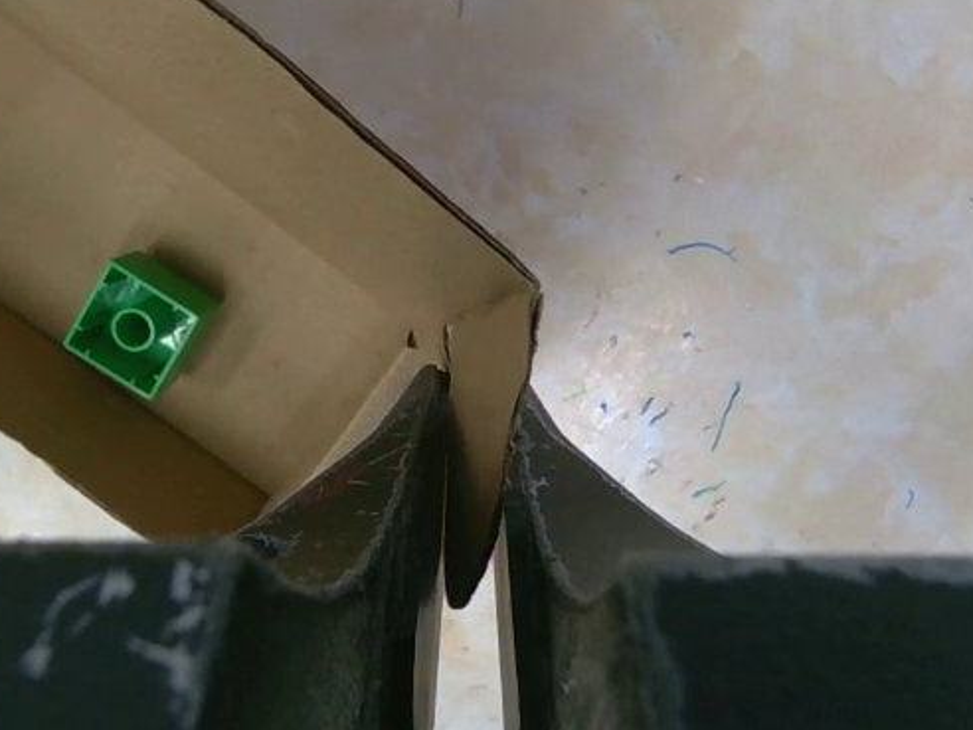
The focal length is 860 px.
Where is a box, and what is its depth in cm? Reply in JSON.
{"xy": [18, 115], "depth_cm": 26.8}
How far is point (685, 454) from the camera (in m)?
0.28
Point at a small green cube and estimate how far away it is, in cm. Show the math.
Pixel: (145, 317)
Opposite edges: (107, 375), (173, 270)
Size in pixels = √((173 - 107)² + (375 - 270)²) = 124 px
Real size ≈ 3.7 cm
Depth = focal length · real size / size in pixels = 860 · 3.7 / 124 = 25.7 cm
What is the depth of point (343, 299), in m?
0.27
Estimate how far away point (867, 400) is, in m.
0.27
